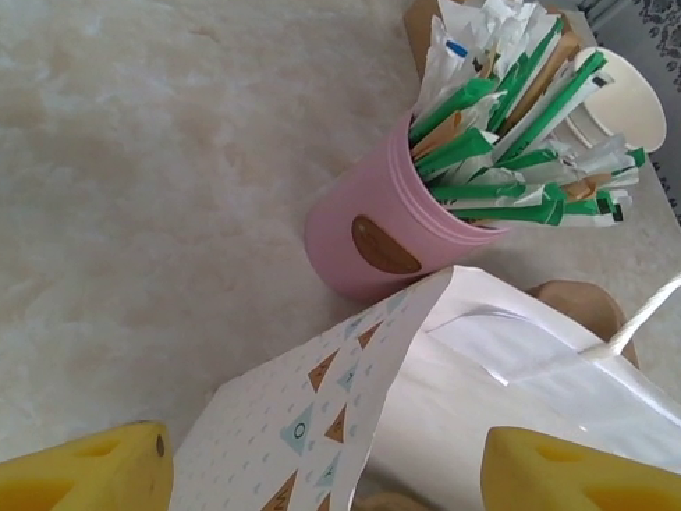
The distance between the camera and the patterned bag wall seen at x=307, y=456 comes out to 165 millimetres.
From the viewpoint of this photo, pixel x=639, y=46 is 821 millimetres away.
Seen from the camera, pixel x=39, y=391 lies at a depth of 333 millimetres.
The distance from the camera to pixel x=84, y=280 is 368 millimetres.
